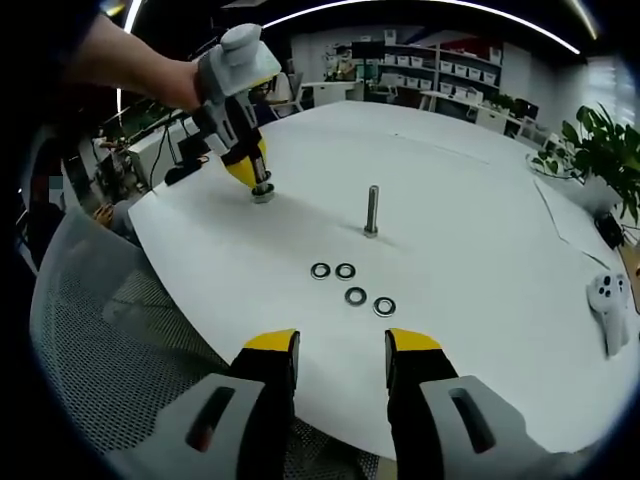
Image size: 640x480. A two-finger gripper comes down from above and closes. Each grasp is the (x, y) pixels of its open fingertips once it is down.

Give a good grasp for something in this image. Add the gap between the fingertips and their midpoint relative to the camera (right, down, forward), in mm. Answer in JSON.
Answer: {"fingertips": [[353, 216], [389, 208]], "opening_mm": 42, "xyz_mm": [41, -28, 218]}

